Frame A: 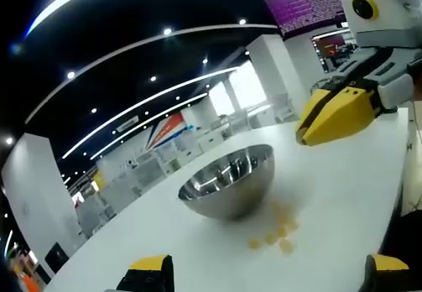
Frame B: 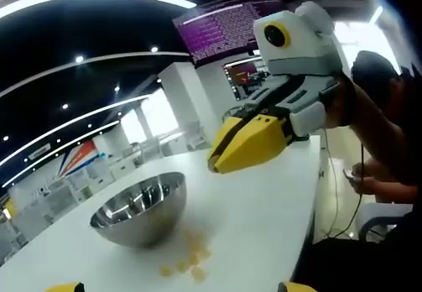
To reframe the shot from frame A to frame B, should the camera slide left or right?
Right
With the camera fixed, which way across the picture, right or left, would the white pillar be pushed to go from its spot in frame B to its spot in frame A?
Right
